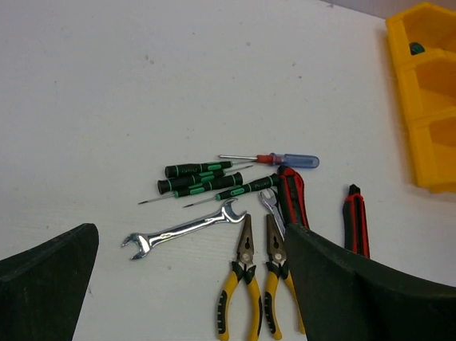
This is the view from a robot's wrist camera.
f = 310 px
<question>Someone told to hand over the left one of the silver wrench at (183,231) and the blue-and-red screwdriver at (284,159), as seen in this photo, gives the silver wrench at (183,231). Was that wrong?</question>
<answer>no</answer>
<question>After a left-right flip of the image, is the blue-and-red screwdriver at (284,159) to the left or right of the silver wrench at (183,231)?</question>
<answer>left</answer>
